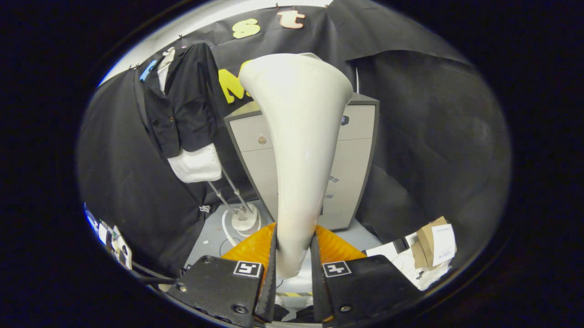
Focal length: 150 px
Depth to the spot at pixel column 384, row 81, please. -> It's roughly 51 centimeters from the lens.
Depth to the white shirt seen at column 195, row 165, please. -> It's roughly 55 centimeters from the lens.
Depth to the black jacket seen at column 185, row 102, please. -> It's roughly 42 centimeters from the lens.
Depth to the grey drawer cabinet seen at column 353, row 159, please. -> It's roughly 54 centimeters from the lens.
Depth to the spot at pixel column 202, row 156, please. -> It's roughly 54 centimeters from the lens.
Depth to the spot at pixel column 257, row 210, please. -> It's roughly 127 centimeters from the lens.
